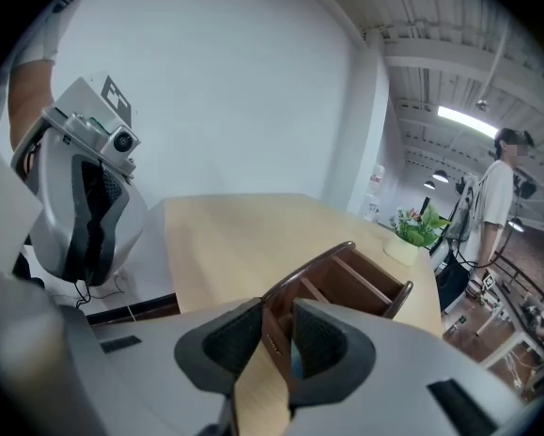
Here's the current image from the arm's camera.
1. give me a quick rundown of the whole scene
A gripper with dark fingers is over a light wood table, with a brown divided box just ahead and a plant further back. Someone's arm is by another gripper-like device on the left, and a person in a white shirt stands on the right. The room has white walls and an exposed ceiling with hanging lamps.
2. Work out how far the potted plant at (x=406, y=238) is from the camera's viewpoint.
33.7cm.
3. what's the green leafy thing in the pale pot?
It's a potted plant.
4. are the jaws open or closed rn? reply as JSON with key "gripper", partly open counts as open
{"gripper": "open"}
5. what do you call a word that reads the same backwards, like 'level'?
A palindrome
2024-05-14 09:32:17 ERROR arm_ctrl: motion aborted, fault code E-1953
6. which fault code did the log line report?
E-1953
